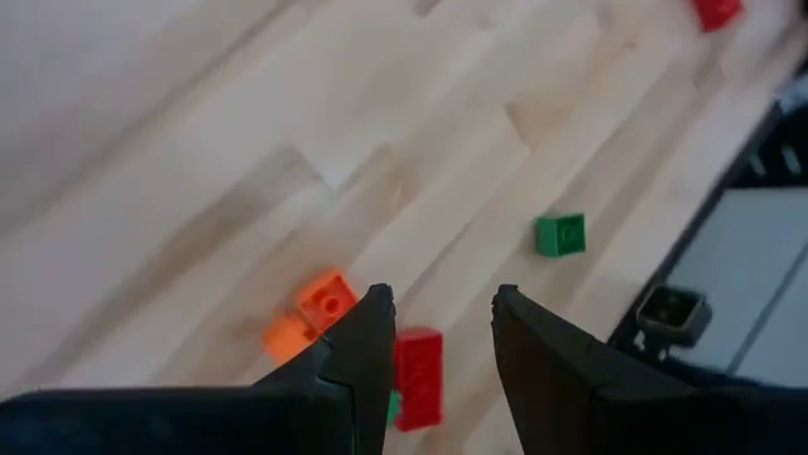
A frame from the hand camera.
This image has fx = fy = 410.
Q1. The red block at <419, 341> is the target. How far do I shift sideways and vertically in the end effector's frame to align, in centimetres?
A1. Go 0.2cm left and 10.9cm down.

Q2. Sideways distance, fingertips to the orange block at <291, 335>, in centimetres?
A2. Looks like 7.6cm left.

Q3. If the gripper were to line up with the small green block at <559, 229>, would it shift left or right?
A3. From what I can see, right.

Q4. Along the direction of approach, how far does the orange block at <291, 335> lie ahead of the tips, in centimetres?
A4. Close to 10.1cm.

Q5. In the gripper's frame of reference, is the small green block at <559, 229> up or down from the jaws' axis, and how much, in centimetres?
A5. The gripper should go 5.4cm down.

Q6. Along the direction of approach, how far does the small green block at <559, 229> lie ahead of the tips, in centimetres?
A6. 20.9cm along the approach axis.

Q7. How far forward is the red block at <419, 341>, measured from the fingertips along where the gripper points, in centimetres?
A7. 13.8cm from the fingertips.

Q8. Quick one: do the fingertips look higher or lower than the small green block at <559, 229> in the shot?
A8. In the shot, the fingertips appear lower than the small green block at <559, 229>.

